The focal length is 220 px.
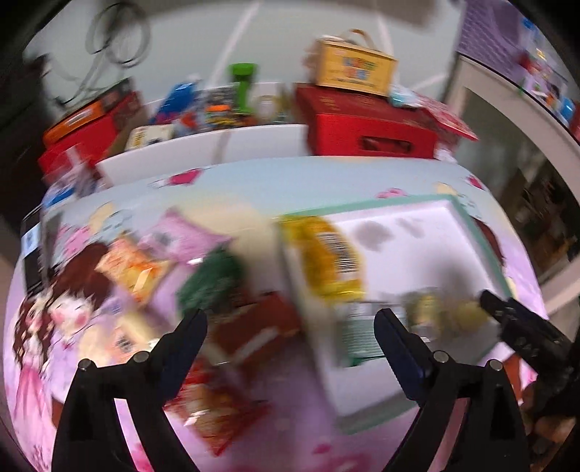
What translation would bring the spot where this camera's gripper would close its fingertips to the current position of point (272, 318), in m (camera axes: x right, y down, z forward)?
(-0.013, 0.024, 0.053)

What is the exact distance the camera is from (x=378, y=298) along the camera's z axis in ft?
0.729

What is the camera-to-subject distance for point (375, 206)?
271 mm

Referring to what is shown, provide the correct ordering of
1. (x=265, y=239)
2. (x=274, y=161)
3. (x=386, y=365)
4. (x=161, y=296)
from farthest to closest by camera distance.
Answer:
(x=274, y=161)
(x=265, y=239)
(x=161, y=296)
(x=386, y=365)

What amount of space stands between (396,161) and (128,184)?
49.6cm

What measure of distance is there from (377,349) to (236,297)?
0.452ft

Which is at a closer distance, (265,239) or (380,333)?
(380,333)

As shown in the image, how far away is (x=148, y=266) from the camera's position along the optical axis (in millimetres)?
198

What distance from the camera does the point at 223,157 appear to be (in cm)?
36.0

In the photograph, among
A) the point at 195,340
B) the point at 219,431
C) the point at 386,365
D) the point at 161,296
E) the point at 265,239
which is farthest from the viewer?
the point at 265,239

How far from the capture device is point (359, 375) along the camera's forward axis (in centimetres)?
18.0

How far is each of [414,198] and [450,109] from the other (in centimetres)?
58.4

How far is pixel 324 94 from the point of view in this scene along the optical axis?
0.443 meters

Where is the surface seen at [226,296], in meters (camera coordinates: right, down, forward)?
(-0.056, 0.041, 0.191)

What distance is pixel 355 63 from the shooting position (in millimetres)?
391

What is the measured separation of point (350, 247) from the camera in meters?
0.199

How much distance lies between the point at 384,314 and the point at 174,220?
223 millimetres

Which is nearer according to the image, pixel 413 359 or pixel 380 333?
pixel 413 359

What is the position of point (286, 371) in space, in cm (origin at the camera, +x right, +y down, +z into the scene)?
(-0.2, 11.1, 18.2)

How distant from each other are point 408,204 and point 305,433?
307 mm

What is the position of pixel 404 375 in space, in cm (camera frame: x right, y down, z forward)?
(4.7, 5.1, 7.2)

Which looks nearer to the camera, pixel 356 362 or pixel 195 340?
pixel 195 340

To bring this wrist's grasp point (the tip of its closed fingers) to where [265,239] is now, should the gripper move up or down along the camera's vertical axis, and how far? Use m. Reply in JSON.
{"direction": "up", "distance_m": 0.047}

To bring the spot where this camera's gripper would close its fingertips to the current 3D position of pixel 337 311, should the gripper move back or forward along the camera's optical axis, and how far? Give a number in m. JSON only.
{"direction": "forward", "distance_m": 0.068}

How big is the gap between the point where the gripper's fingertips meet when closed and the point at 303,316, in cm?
6.7

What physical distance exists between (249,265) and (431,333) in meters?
0.206

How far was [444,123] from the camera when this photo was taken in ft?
1.314
